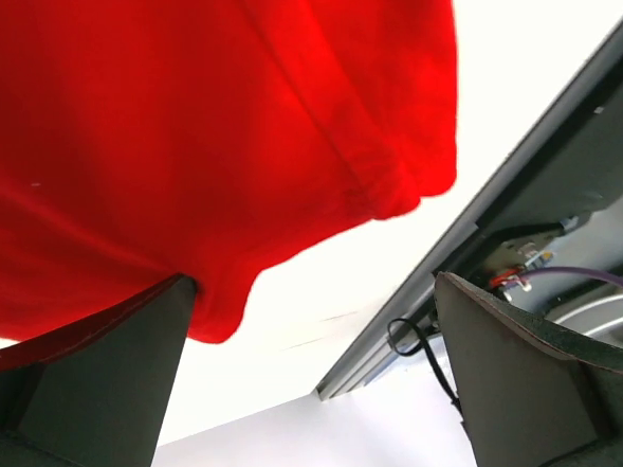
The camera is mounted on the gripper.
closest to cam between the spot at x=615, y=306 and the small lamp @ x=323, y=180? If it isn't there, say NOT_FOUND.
NOT_FOUND
what is distance between the spot at x=548, y=218 and the spot at x=54, y=223
The distance is about 290mm.
Is the spot at x=490, y=81 farther from the camera than the red cloth @ x=188, y=133, or is it the other way around? If it isn't there, say NOT_FOUND.
The spot at x=490, y=81 is farther.
How far is the spot at x=62, y=29 from where the picture was taken?
Somewhere near 80mm.
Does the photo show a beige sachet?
No.
